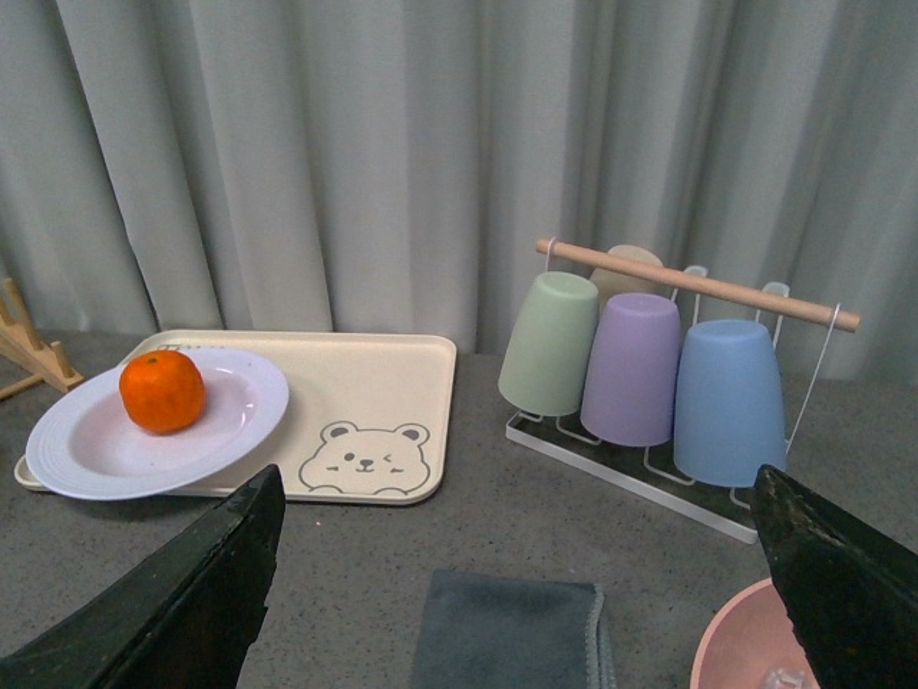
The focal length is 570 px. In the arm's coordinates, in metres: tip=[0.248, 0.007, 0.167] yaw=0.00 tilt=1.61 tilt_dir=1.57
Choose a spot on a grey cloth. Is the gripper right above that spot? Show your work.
Grey cloth: at (508, 632)
Where the gripper would land: below the image
Offset right in the image ≈ 0.018 m
Offset up in the image ≈ 0.160 m
Image right, in the arm's axes = (cos(yaw), sin(yaw)) = (cos(0.00), sin(0.00)) = (1.000, 0.000)
Image up, in the arm's axes = (-sin(yaw), cos(yaw)) = (0.000, 1.000)
Move = offset right × image right + offset up × image up = 0.018 × (1.000, 0.000) + 0.160 × (0.000, 1.000) = (0.018, 0.160) m
Goal = tip + move = (0.248, 0.007) + (0.018, 0.160) = (0.266, 0.167) m
Distance to move = √(0.018² + 0.160²) = 0.161 m
Lined up (within 0.02 m)? 0.161 ≥ 0.02, so no
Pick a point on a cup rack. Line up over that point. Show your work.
Cup rack: at (702, 280)
Where the gripper would land: below the image
Offset right in the image ≈ 0.180 m
Offset up in the image ≈ 0.343 m
Image right, in the arm's axes = (cos(yaw), sin(yaw)) = (cos(0.00), sin(0.00)) = (1.000, 0.000)
Image up, in the arm's axes = (-sin(yaw), cos(yaw)) = (0.000, 1.000)
Move = offset right × image right + offset up × image up = 0.180 × (1.000, 0.000) + 0.343 × (0.000, 1.000) = (0.180, 0.343) m
Goal = tip + move = (0.248, 0.007) + (0.180, 0.343) = (0.428, 0.350) m
Distance to move = √(0.180² + 0.343²) = 0.387 m
Lined up already (within 0.02 m)? 0.387 ≥ 0.02, so no
